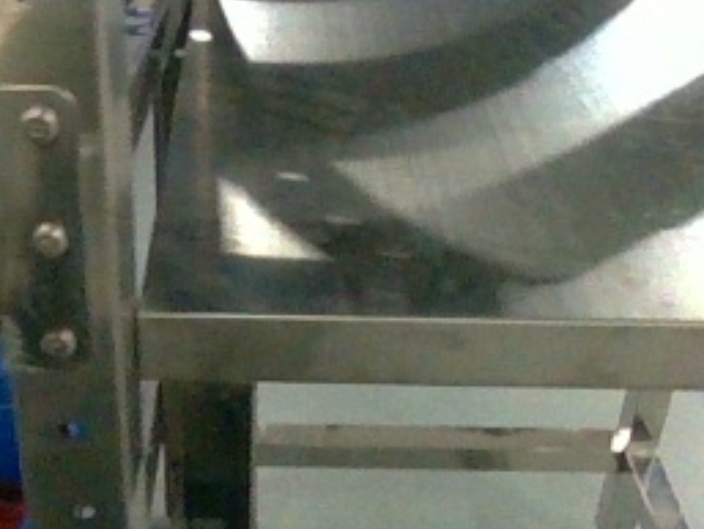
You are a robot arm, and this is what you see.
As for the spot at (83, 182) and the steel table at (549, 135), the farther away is the steel table at (549, 135).
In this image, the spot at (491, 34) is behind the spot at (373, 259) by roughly 28.7 cm.
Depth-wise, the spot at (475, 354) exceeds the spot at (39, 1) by 14.9 cm.
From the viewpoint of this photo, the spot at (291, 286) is 51.5 cm away.
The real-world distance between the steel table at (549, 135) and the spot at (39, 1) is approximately 39.0 cm.
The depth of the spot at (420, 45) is 80.6 cm.
